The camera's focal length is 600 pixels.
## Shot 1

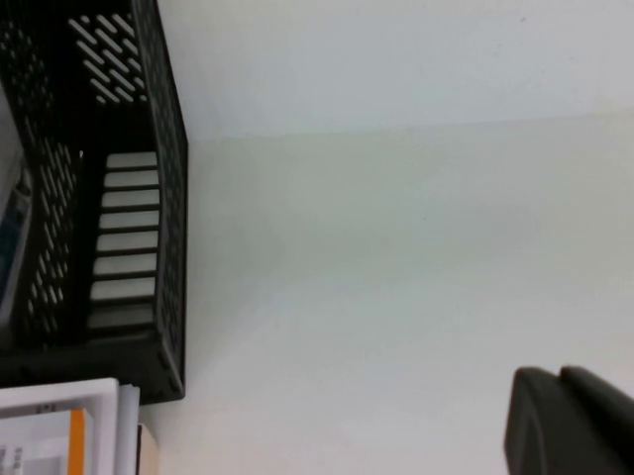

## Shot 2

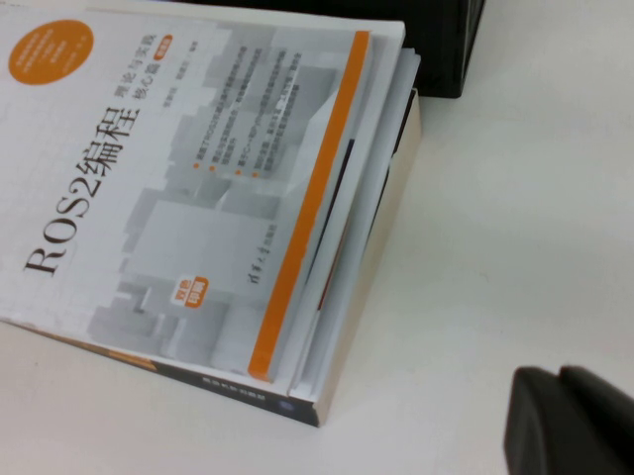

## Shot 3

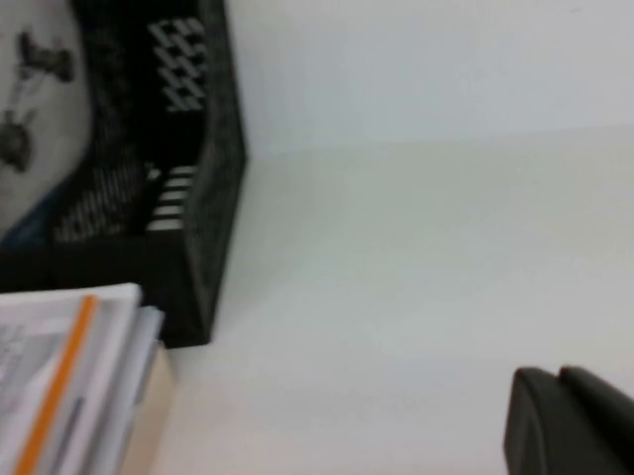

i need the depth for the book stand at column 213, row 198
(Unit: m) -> 0.432
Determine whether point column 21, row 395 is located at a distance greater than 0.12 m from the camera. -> Yes
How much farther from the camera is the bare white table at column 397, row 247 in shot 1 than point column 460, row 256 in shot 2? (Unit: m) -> 0.185
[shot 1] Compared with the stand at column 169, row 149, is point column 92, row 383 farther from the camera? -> No
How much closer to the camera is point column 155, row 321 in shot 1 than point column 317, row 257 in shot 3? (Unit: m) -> 0.109
